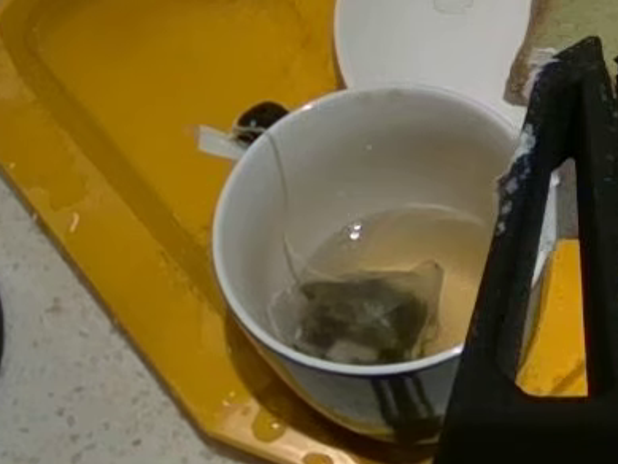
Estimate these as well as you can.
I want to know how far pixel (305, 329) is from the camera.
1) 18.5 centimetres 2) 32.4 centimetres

2)

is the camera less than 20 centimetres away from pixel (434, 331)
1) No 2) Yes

1)

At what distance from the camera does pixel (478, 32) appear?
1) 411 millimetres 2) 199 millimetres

1)

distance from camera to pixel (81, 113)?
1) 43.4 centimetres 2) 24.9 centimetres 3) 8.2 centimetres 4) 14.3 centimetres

1)

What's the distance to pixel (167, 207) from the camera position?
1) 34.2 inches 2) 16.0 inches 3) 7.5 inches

2)

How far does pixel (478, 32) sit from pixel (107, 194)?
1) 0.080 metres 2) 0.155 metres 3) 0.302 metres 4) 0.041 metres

2)

